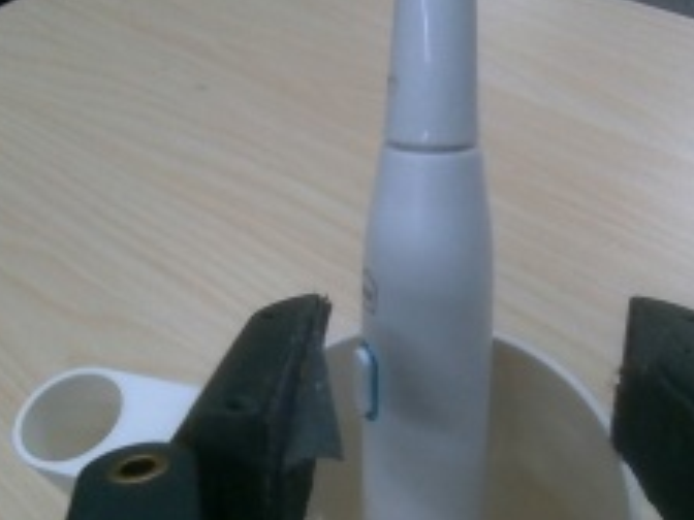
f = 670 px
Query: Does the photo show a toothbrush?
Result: yes
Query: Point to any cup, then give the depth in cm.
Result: (540, 372), 12.8 cm
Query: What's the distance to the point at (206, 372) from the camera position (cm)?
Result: 25.6 cm
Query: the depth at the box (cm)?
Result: This photo doesn't show any box.
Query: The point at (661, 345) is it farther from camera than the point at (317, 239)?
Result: no
